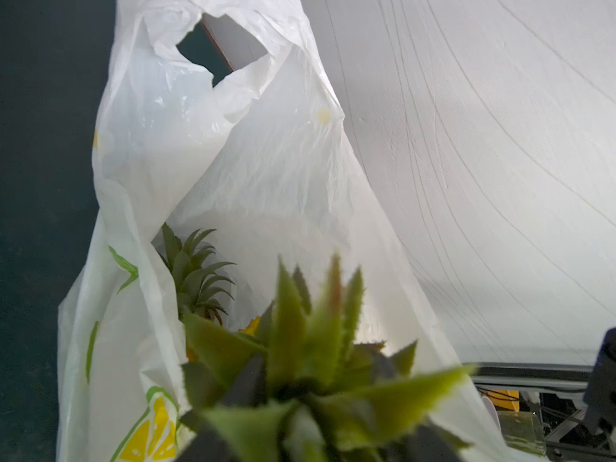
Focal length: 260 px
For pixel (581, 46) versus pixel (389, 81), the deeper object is pixel (389, 81).
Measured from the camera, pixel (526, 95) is 34.5 centimetres away.
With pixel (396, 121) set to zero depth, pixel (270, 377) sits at -37.2 centimetres.
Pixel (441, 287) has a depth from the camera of 56.9 centimetres.
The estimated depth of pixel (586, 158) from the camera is 34.5 centimetres.
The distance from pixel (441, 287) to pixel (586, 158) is 32.3 centimetres.
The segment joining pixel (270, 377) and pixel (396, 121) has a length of 46.3 centimetres.
